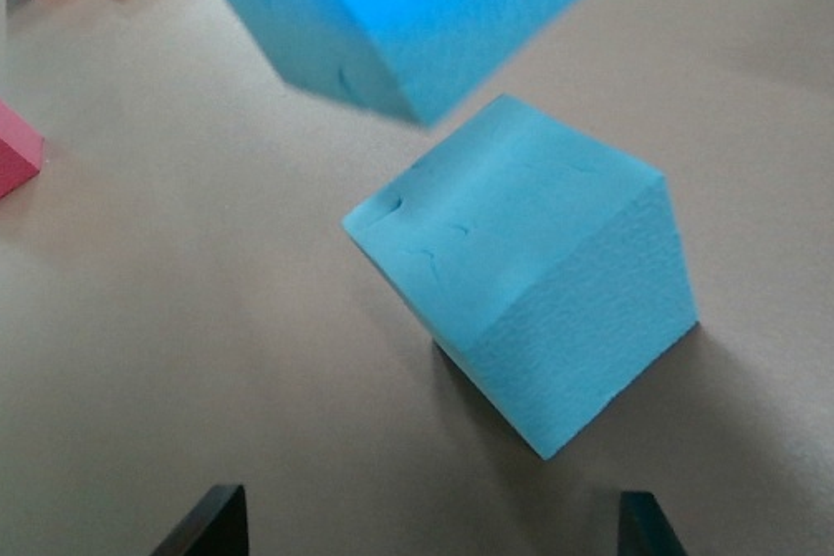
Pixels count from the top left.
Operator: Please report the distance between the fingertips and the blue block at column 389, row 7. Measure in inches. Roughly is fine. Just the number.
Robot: 5
